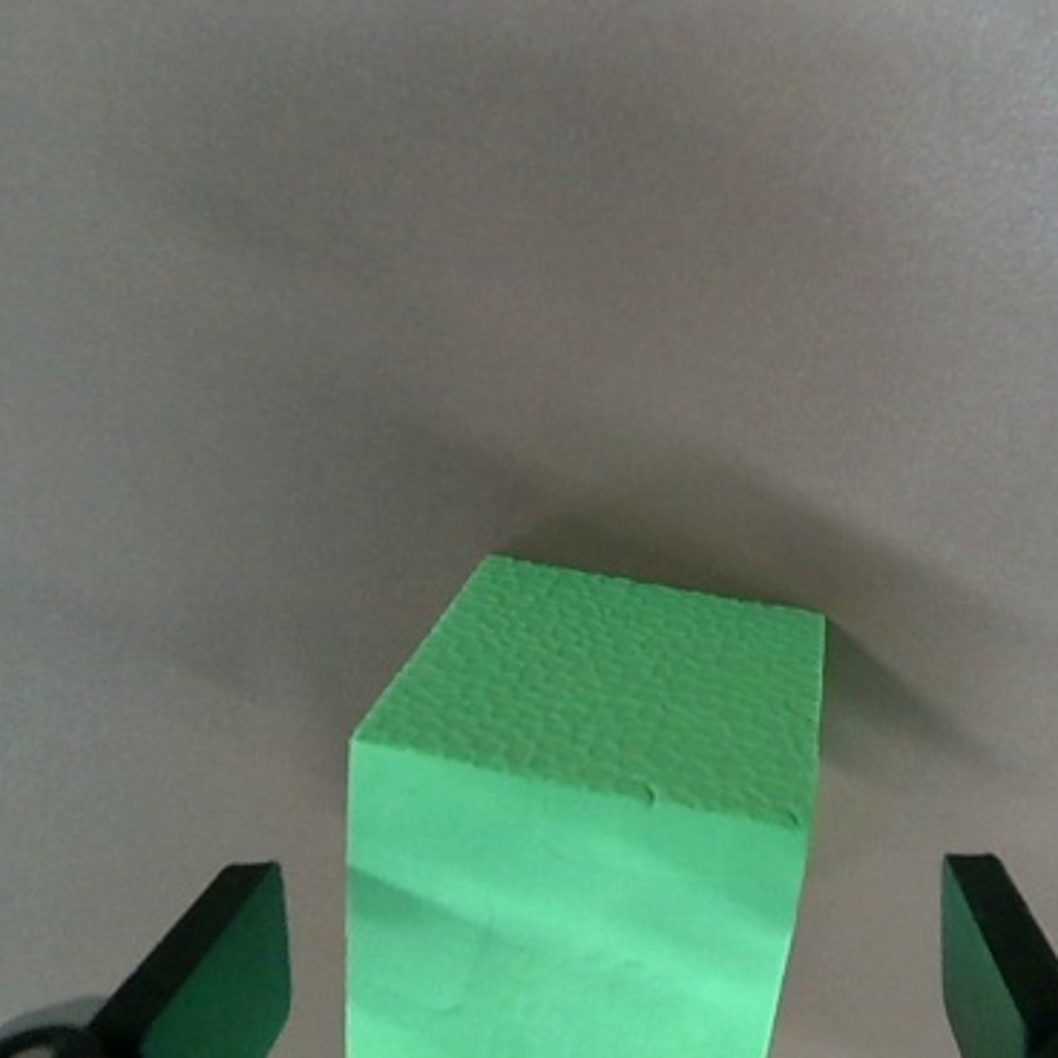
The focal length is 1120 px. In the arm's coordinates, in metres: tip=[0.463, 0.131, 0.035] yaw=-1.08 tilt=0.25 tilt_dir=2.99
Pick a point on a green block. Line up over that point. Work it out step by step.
Green block: at (590, 886)
Spot straight below the gripper: (615, 878)
Gap right in the picture ≈ 0.001 m
Gap up in the picture ≈ 0.015 m
Picture right, in the arm's axes = (cos(yaw), sin(yaw)) = (cos(-1.08), sin(-1.08)) = (0.471, -0.882)
Picture up, in the arm's axes = (-sin(yaw), cos(yaw)) = (0.882, 0.471)
Move = gap right * picture right + gap up * picture up = 0.001 * (0.471, -0.882) + 0.015 * (0.882, 0.471) = (0.014, 0.006) m
Target = tip + move = (0.463, 0.131) + (0.014, 0.006) = (0.477, 0.137) m
Distance to move = sqrt(0.014^2 + 0.006^2) = 0.015 m
Lined up before the move (within 0.02 m)? 0.015 < 0.02, so yes
